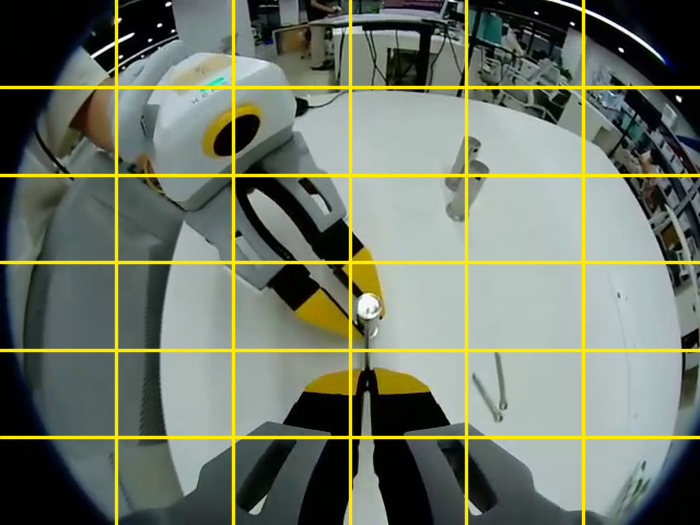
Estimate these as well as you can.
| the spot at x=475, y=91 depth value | 165.0 cm |
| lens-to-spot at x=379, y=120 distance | 30.8 cm |
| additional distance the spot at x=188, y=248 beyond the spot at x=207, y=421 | 7.5 cm |
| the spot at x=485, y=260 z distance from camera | 20.1 cm |
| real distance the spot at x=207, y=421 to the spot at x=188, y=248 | 18.2 cm |
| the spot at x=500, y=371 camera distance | 15.5 cm |
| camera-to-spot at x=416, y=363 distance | 16.2 cm |
